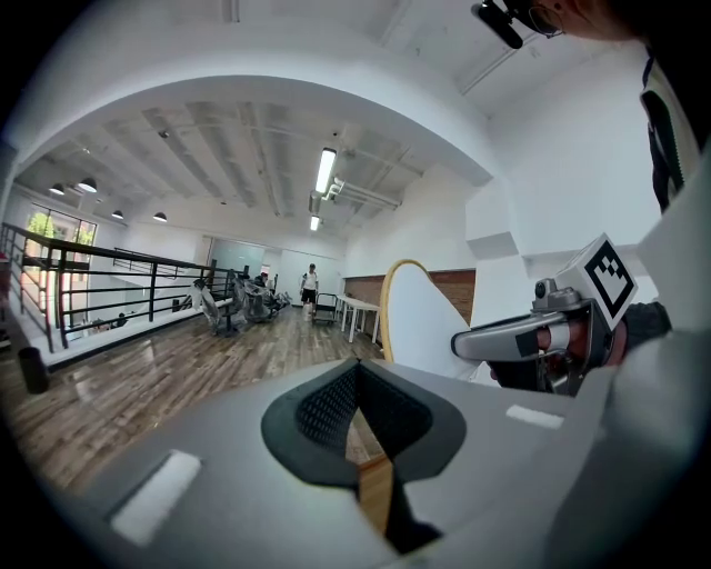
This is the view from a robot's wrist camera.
1. what's the gap in depth from pixel x=279, y=329 to pixel x=224, y=255
Roughly is fine. Answer in a sentence.
The gap is 7 feet.
2. what's the gap in depth from pixel x=376, y=123 to pixel x=210, y=359
Roughly is fine. Answer in a sentence.
The gap is 2 feet.
3. what's the gap in depth from pixel x=470, y=223 to pixel x=372, y=345
Roughly is fine. Answer in a sentence.
The gap is 6 feet.
4. Pixel x=344, y=347 is how far from the camera? Roughly is fine. Tell me briefly.
9 feet, roughly.
5. Give an estimate of the distance between pixel x=376, y=123 and pixel x=210, y=359. Roughly is fine. Tell me briefly.
Roughly 9 feet in a straight line.
6. Report the point-to-point distance between pixel x=470, y=223 and pixel x=279, y=329. Roughly is fine. Tell me briefly.
About 12 feet apart.
7. Let me check the distance from pixel x=372, y=345 to pixel x=344, y=347. Roughly is fine. Tell me briefly.
Estimated: 2 feet.
